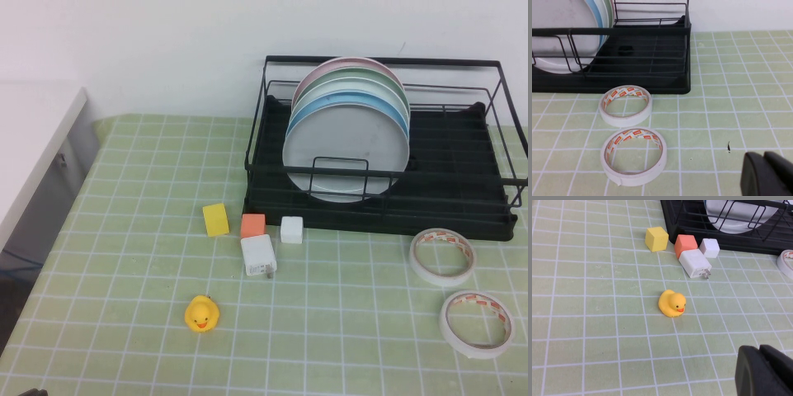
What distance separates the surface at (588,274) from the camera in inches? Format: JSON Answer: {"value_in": 17.4}
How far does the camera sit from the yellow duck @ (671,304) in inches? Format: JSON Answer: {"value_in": 15.9}
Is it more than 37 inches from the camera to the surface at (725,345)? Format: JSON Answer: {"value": false}
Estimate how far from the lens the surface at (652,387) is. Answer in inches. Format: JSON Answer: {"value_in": 13.5}
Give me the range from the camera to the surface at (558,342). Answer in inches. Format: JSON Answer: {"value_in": 13.8}
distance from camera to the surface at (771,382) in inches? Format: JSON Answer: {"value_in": 3.2}
